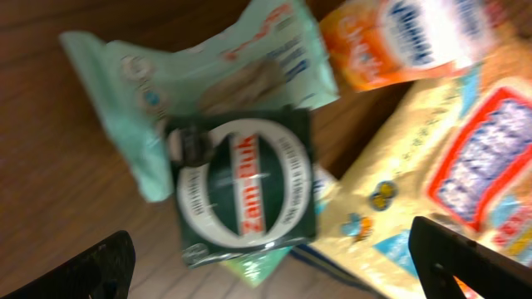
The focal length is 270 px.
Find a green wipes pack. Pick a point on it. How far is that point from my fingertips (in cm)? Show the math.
Where the fingertips would meet: pixel (263, 247), depth: about 9.5 cm
Green wipes pack: pixel (131, 70), depth: about 11.2 cm
Ahead = object depth - fingertip depth = 11.2 - 9.5 = 1.7 cm
Right of the fingertips: about -5.5 cm
Down from the fingertips: about -6.8 cm
Straight-line distance = sqrt(ahead^2 + right^2 + down^2) = sqrt(1.7^2 + (-5.5)^2 + (-6.8)^2) = 8.9 cm
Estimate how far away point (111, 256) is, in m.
0.082
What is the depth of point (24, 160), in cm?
13.1
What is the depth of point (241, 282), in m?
0.171
